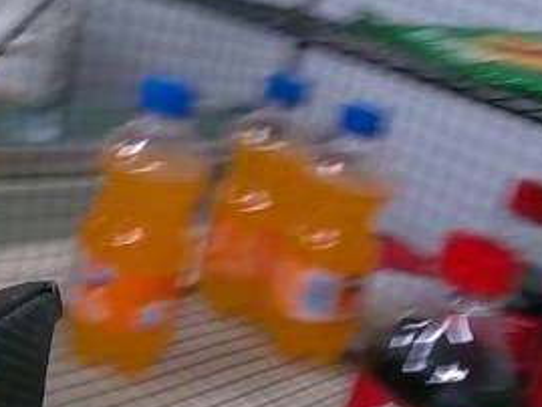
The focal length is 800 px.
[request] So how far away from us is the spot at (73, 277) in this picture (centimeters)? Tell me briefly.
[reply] Looks like 42.4 centimetres.
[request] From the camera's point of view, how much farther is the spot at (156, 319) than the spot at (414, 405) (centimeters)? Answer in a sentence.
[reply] The spot at (156, 319) sits 12.9 centimetres further back.
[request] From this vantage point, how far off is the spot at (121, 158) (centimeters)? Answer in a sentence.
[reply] The depth is 40.4 centimetres.
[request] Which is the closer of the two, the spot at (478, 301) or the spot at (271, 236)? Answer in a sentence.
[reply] The spot at (478, 301) sits closer.
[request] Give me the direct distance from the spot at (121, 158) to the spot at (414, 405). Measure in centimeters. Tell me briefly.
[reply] Roughly 19.3 centimetres.
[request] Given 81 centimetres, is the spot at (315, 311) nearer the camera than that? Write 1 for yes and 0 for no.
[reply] 1
